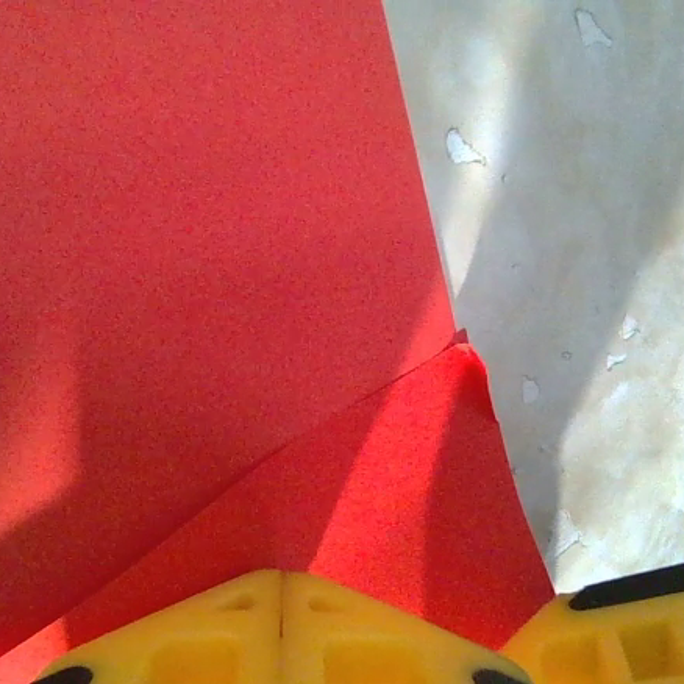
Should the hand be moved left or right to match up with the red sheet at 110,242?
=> Left, judging by the image.
